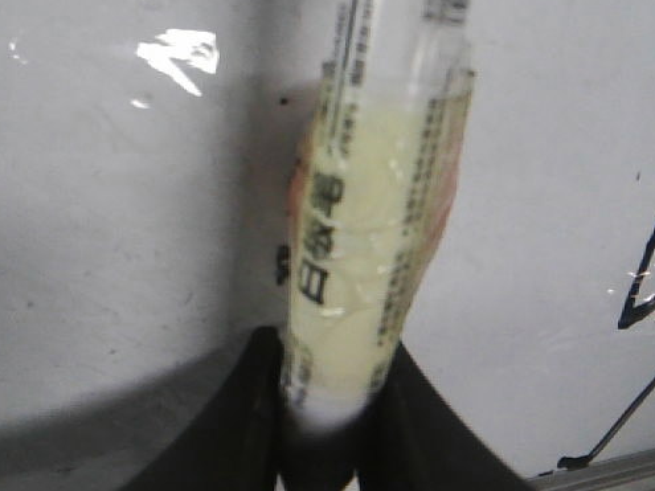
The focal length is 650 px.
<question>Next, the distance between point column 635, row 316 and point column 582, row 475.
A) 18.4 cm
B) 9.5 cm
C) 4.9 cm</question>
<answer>C</answer>
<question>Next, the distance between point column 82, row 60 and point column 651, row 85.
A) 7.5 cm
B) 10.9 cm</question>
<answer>B</answer>
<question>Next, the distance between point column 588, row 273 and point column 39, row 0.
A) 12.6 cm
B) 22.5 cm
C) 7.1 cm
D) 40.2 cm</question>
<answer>A</answer>
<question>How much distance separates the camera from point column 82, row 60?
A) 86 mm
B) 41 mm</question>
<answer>A</answer>
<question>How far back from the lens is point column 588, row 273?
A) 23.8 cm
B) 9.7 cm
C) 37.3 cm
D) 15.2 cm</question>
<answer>D</answer>
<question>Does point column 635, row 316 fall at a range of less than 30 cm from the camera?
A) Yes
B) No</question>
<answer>A</answer>
